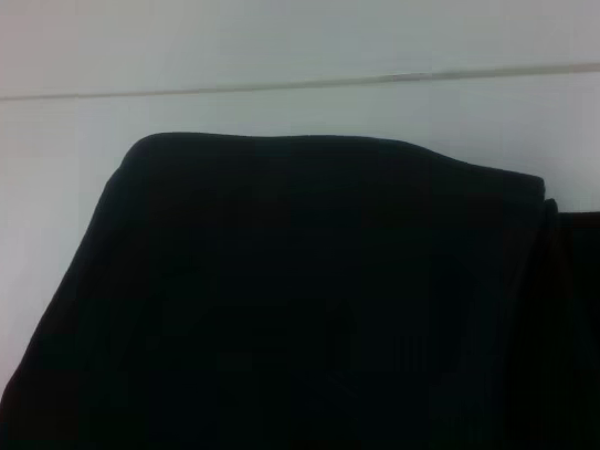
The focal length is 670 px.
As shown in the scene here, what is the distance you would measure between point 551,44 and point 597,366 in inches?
6.52

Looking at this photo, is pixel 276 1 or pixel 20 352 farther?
pixel 276 1

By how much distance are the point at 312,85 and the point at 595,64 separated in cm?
15.3

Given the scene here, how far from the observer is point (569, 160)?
0.925ft

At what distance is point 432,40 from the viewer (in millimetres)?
363

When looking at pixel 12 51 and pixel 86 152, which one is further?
pixel 12 51

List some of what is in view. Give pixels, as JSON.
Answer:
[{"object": "shirt", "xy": [302, 311]}]

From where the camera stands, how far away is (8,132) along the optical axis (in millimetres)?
536

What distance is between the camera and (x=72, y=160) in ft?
1.527

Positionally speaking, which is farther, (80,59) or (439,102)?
(80,59)

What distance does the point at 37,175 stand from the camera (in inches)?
18.74

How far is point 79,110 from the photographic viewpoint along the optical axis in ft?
1.647

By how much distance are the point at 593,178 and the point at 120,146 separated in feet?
0.973

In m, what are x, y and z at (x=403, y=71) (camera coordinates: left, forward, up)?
(-0.056, 0.360, 0.083)

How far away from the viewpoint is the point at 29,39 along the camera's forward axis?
0.621 m

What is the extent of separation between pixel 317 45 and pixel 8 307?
244 millimetres

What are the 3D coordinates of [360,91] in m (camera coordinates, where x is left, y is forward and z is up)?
(-0.033, 0.367, 0.074)

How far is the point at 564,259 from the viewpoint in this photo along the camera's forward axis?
0.253 m
